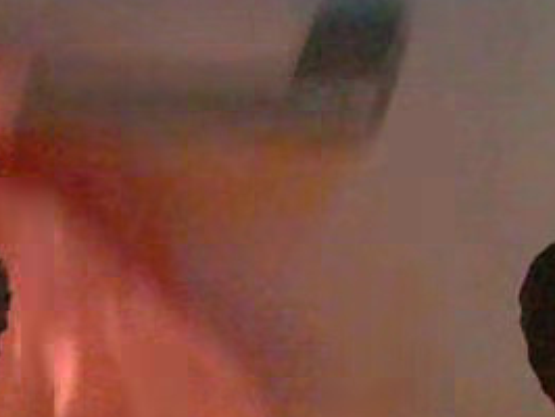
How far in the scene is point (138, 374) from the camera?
173 mm

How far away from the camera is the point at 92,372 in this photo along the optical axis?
0.167m

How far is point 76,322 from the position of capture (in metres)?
0.167

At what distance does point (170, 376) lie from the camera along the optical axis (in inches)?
7.03

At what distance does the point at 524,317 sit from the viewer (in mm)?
110
